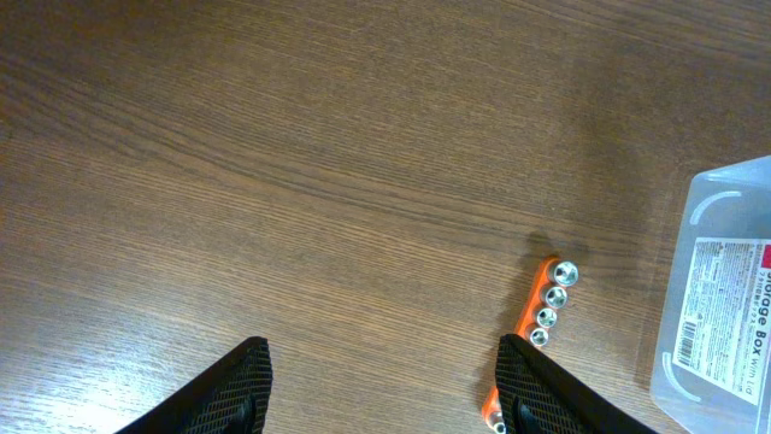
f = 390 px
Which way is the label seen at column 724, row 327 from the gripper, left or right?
Right
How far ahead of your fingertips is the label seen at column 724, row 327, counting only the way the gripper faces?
8.2 centimeters
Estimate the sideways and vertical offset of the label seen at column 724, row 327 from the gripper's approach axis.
Right 17.2 centimeters, down 6.4 centimeters
